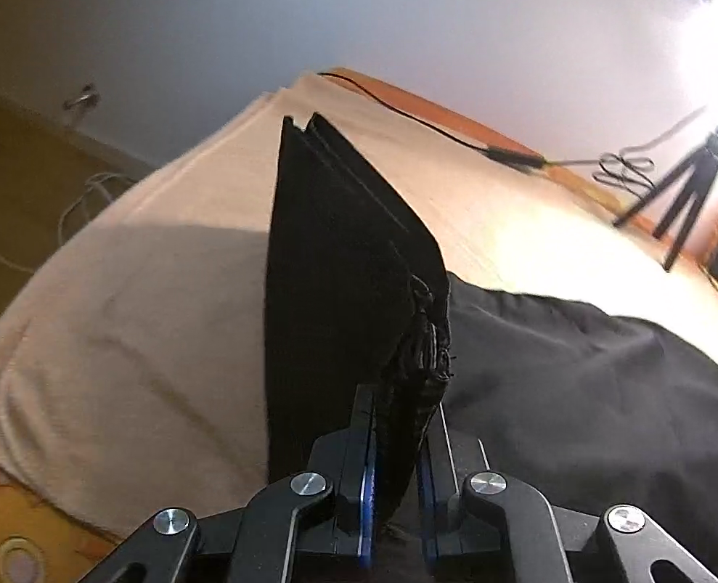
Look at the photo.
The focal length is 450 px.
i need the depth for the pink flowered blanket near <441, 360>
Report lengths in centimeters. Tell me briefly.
I don't see a pink flowered blanket.
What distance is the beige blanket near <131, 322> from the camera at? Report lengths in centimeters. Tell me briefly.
Somewhere near 18.9 centimetres.
